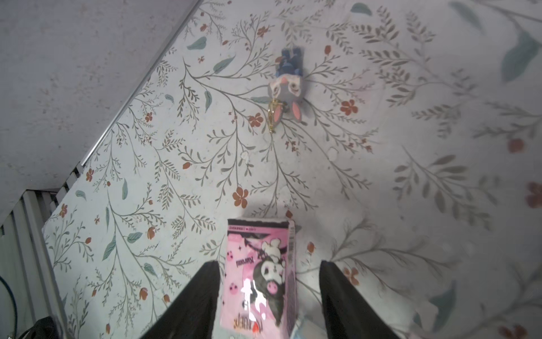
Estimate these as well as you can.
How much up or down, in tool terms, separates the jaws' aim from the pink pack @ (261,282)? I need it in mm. 39 mm down
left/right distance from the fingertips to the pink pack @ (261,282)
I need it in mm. 6 mm left
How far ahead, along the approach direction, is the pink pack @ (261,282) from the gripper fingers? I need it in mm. 23 mm
